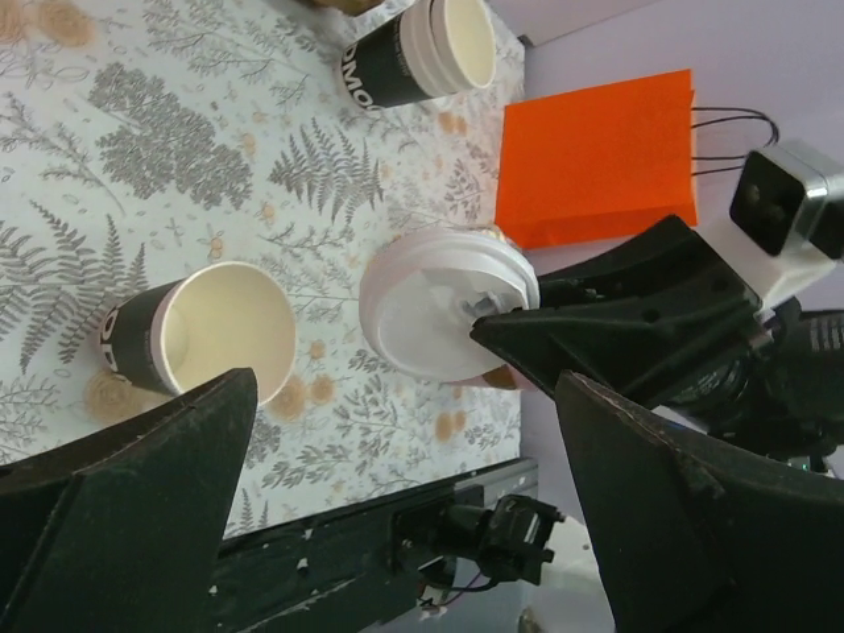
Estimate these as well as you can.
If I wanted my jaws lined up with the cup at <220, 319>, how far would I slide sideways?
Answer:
13.1 centimetres to the left
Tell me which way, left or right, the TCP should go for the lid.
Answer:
Right
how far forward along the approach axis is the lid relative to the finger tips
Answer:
About 8.0 centimetres
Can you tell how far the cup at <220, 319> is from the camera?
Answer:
About 35.6 centimetres
